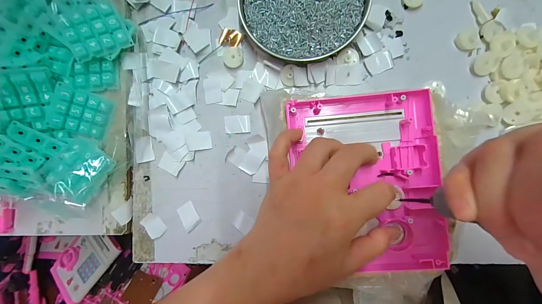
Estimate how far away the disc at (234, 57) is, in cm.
27.5
